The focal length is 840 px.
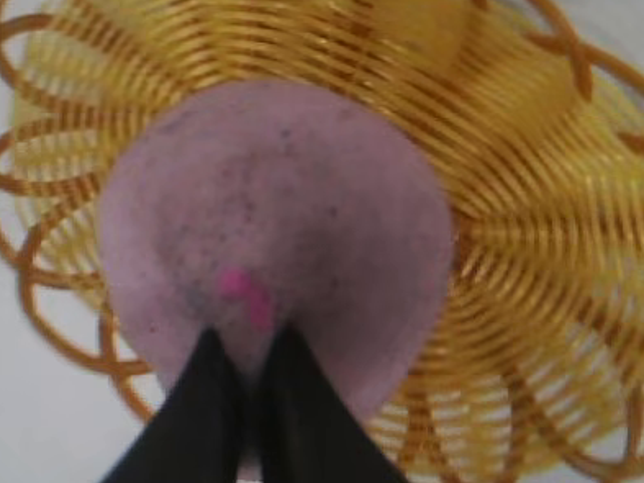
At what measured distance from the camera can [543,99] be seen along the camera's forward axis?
19.2cm

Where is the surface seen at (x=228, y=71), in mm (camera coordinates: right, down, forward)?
(-23, -43, 207)

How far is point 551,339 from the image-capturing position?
0.687 ft

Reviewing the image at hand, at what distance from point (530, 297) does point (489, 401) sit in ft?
0.09

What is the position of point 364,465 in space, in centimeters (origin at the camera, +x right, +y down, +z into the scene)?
(0.4, 2.3, 8.8)

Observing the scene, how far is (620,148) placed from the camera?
188 mm

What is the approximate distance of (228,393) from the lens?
0.334 ft

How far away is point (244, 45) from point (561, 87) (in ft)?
0.24

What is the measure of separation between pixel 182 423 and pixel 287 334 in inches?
1.20

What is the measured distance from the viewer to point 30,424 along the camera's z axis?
0.26m

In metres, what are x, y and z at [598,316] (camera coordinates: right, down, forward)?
(0.063, 0.017, 0.201)

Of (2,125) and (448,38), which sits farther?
(2,125)

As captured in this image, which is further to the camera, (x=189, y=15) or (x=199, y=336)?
(x=189, y=15)

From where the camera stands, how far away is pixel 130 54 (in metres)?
0.20

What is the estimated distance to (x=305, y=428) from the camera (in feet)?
0.31

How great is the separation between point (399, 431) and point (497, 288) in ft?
0.14

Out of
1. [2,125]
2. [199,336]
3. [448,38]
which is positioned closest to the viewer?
[199,336]

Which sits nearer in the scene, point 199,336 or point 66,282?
point 199,336

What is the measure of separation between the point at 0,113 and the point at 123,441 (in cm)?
10.5

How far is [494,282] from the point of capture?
21.7 cm

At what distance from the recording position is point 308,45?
0.20m

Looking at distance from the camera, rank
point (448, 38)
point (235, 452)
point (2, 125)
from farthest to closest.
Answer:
point (2, 125) → point (448, 38) → point (235, 452)
